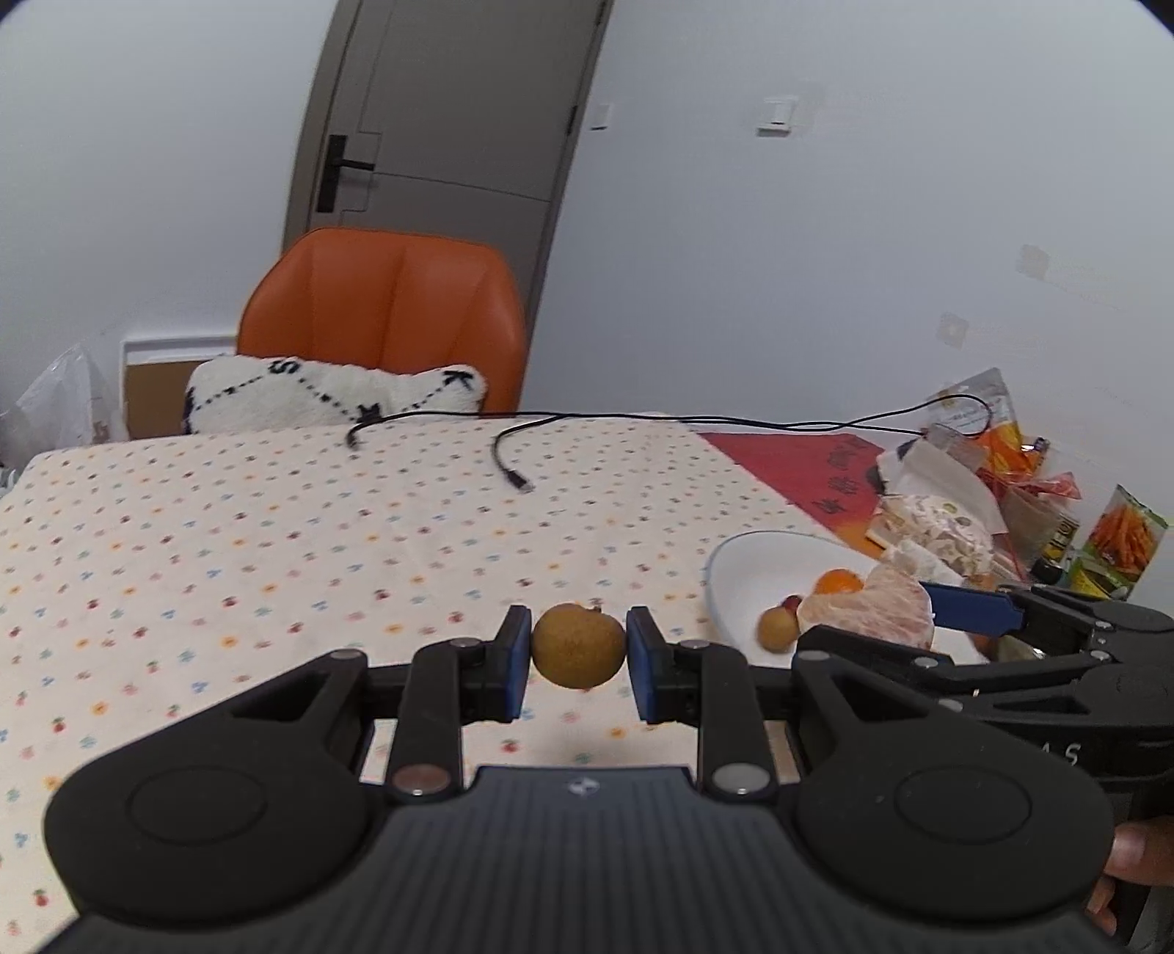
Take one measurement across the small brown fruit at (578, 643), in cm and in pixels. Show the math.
Actual size ≈ 2.2 cm
Endpoints: (568, 688), (587, 609)
Size in pixels = sqrt((587 - 568)^2 + (688 - 609)^2) = 81 px
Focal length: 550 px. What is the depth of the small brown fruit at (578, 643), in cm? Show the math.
Distance from the camera = focal length * actual size / size in pixels = 550 * 2.2 / 81 = 14.9 cm
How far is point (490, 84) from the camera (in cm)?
132.0
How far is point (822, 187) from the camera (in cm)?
91.2
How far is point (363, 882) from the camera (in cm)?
4.0
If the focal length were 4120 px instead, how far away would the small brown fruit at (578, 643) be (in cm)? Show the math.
Distance from the camera = focal length * actual size / size in pixels = 4120 * 2.2 / 81 = 111.9 cm
